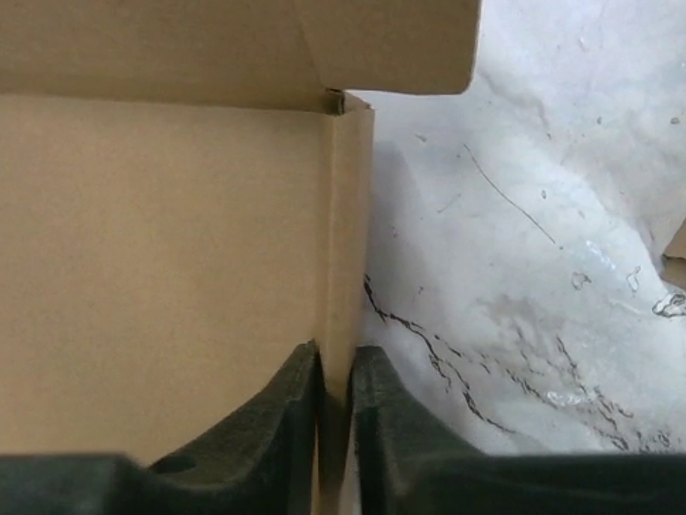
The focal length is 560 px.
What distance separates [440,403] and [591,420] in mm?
42

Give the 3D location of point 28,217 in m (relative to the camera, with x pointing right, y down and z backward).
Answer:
(-0.091, -0.012, -0.165)

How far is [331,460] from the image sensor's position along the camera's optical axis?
12.9cm

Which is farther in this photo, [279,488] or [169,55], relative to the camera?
[169,55]

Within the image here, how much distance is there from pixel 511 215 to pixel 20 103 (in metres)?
0.14

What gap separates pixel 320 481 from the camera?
125mm

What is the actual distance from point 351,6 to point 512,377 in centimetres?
10.6

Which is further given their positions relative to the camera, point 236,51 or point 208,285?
point 208,285

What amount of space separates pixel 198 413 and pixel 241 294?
0.04 meters

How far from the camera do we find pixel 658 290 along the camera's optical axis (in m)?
0.14

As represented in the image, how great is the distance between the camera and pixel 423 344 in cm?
15.7

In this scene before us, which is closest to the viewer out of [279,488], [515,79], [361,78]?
[279,488]

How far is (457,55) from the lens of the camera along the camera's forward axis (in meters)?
0.10

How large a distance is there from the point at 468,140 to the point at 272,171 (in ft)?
0.18

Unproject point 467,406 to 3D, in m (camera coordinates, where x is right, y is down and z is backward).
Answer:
(0.036, 0.043, -0.156)

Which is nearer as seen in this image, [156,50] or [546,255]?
[156,50]

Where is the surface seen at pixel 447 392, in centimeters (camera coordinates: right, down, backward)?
(3.0, 3.9, -15.7)

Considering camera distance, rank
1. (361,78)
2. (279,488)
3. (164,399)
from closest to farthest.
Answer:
(279,488)
(361,78)
(164,399)

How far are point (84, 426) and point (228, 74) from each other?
0.399ft

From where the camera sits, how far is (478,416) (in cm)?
15.6

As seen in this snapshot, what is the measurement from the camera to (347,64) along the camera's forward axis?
111 mm

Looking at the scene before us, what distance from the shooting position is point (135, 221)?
16.1 centimetres

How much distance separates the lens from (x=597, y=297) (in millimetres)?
146
